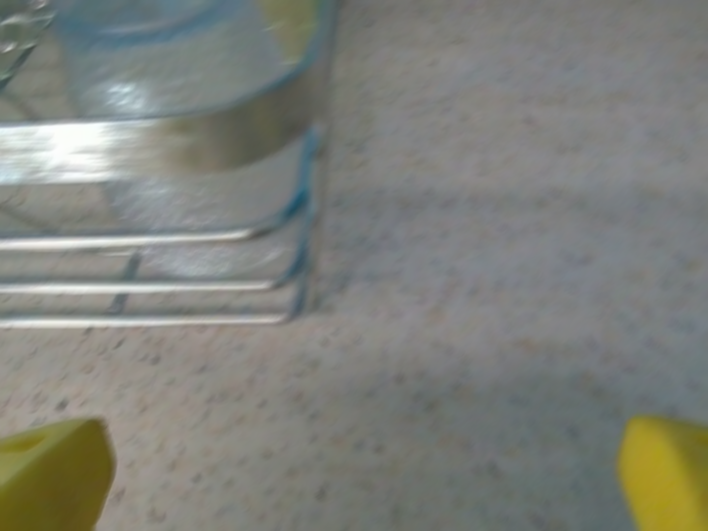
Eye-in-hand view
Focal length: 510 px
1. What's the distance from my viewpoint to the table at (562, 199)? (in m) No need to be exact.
About 0.22 m
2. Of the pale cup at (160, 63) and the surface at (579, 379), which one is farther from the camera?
The surface at (579, 379)
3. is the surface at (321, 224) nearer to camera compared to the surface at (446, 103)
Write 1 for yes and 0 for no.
1
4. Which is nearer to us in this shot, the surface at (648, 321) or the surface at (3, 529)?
The surface at (3, 529)
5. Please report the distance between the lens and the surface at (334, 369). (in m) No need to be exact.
About 0.18 m
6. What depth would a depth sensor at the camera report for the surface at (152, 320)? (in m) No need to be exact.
About 0.20 m
